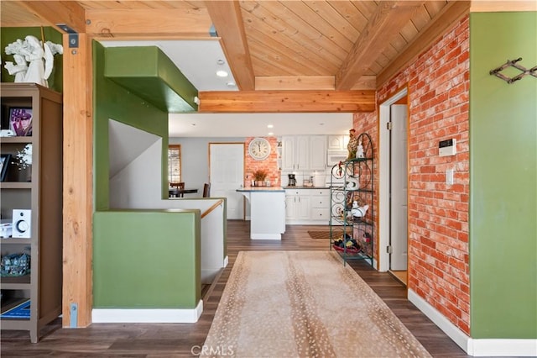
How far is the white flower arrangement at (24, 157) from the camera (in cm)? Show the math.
Opposite edges: (24, 145), (24, 168)
Actual size ≈ 18.5 cm
Size in the image = 168 - 145 = 23 px
Focal length ≈ 260 px
Depth = focal length * actual size / size in the image = 260 * 18.5 / 23 = 209.1 cm
